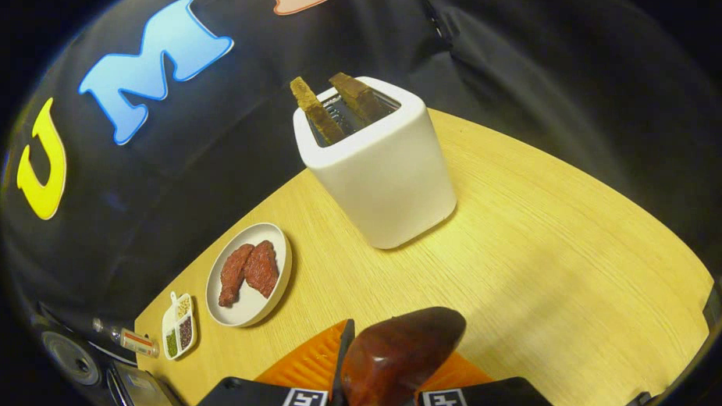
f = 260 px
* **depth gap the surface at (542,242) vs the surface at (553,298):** 4 cm.
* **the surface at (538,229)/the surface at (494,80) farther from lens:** The surface at (494,80).
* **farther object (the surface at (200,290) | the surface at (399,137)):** The surface at (200,290).
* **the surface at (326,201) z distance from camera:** 43 cm.
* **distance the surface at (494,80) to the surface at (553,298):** 61 cm.
